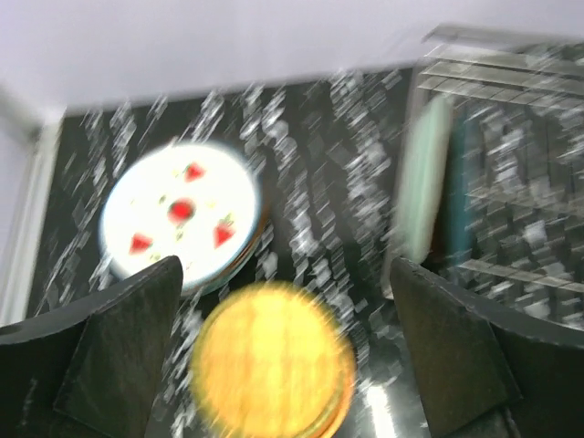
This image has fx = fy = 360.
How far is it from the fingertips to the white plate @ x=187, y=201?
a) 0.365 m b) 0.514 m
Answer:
a
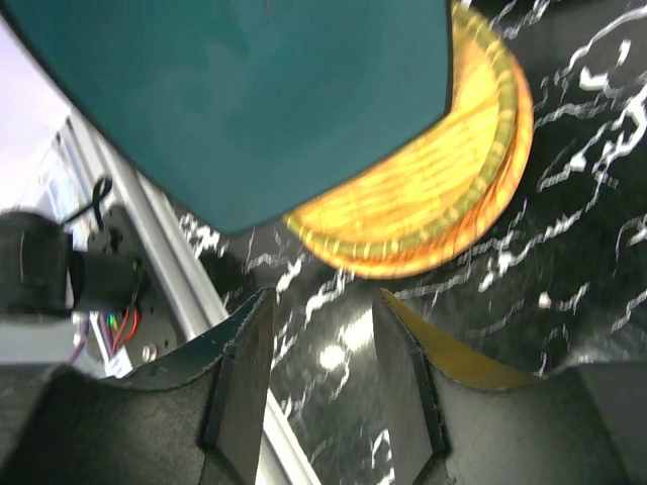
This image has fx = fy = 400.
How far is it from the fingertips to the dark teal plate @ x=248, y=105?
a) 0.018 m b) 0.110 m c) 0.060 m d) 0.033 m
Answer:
b
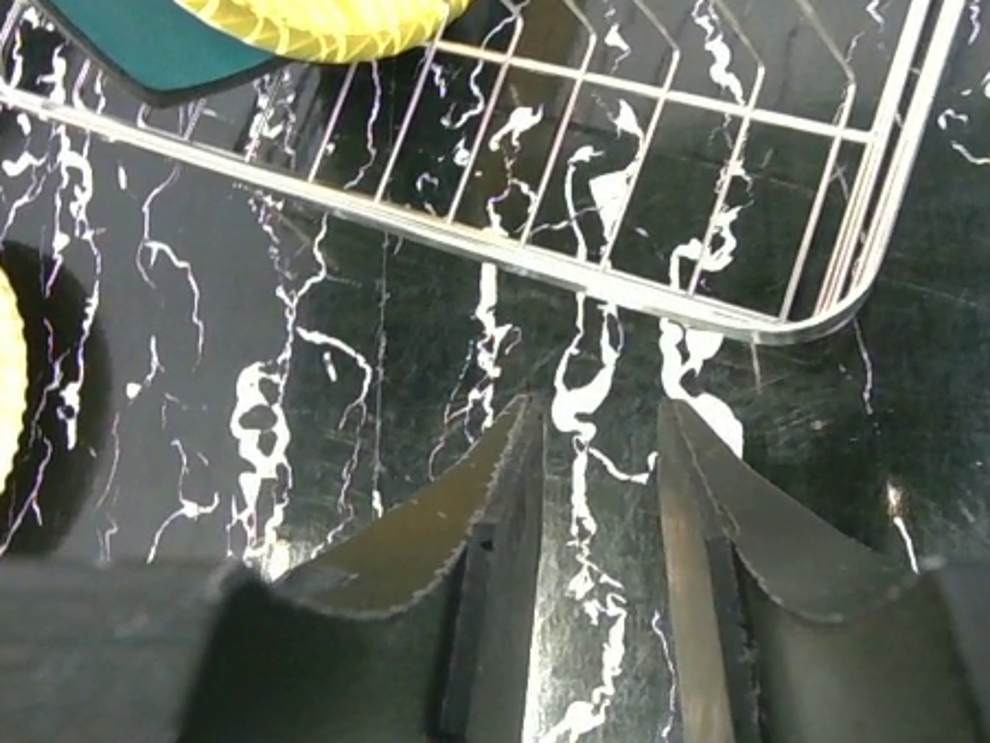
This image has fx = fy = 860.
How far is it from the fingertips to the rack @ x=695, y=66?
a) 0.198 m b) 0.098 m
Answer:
a
